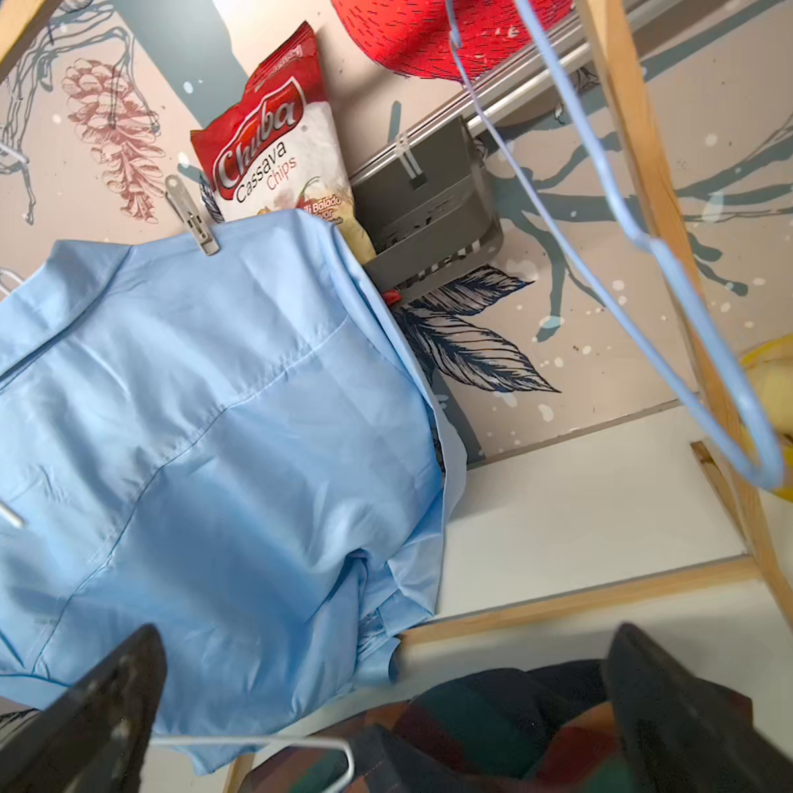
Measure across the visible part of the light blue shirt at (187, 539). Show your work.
Actual size ≈ 39.1 cm
Opposite edges: (166, 731), (224, 224)
Size in pixels = sqrt((224 - 166)^2 + (731 - 224)^2) = 510 px
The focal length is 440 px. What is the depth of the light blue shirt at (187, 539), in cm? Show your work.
Distance from the camera = focal length * actual size / size in pixels = 440 * 39.1 / 510 = 33.7 cm
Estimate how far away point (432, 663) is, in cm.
50.5
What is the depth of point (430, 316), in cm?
61.9
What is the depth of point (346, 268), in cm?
38.0
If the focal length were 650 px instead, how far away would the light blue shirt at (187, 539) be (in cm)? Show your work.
Distance from the camera = focal length * actual size / size in pixels = 650 * 39.1 / 510 = 49.8 cm
